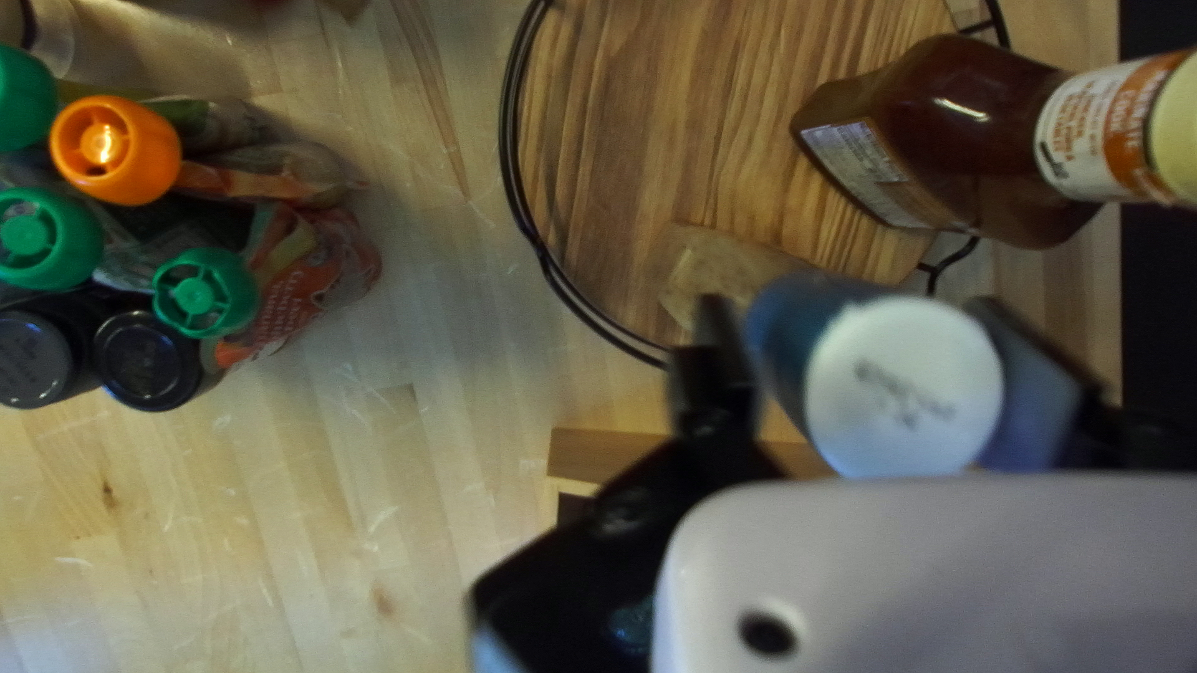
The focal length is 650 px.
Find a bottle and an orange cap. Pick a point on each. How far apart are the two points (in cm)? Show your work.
Bottle: pixel (982, 143), depth ≈ 20.1 cm
Orange cap: pixel (114, 141), depth ≈ 19.7 cm
Offset in the image plane ≈ 26.4 cm
Depth offset = 20.1 - 19.7 = 0.4 cm
Straight-line distance = √(offset in the image plane² + depth offset²) = √(26.4² + 0.4²) = 26.4 cm
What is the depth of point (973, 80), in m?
0.20
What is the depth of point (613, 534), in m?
0.11
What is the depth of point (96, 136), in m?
0.20
